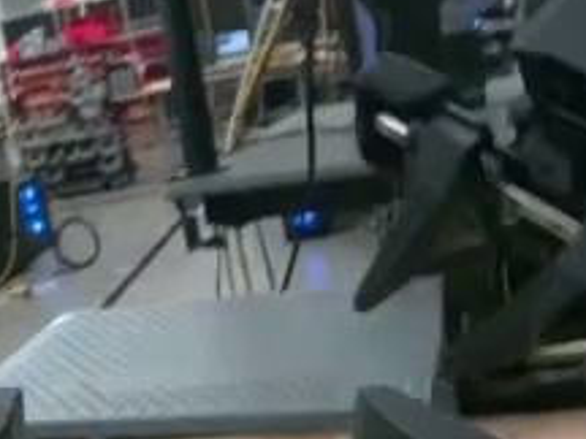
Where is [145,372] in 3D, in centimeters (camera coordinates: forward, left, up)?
(59.3, 10.2, -10.5)

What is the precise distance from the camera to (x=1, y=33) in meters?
5.21

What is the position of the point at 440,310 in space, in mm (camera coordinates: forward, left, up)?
(634, -97, -63)

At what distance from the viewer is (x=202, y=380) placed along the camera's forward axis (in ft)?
1.85

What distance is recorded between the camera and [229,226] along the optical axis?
1.27 m

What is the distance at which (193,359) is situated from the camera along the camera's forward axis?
60.3 centimetres

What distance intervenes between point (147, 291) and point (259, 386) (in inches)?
154.57

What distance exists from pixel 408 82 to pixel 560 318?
11.9 cm

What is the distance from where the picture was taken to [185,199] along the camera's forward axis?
1258 mm

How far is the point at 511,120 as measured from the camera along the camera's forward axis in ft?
1.25

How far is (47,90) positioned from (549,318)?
5278 mm

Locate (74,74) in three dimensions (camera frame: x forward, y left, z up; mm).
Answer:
(5328, 1353, 900)

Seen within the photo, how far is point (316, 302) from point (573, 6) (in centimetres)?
37.7

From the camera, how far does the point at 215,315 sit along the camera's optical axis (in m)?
0.69

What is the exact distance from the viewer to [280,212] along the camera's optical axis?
1.24m

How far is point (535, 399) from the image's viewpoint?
2.463 feet
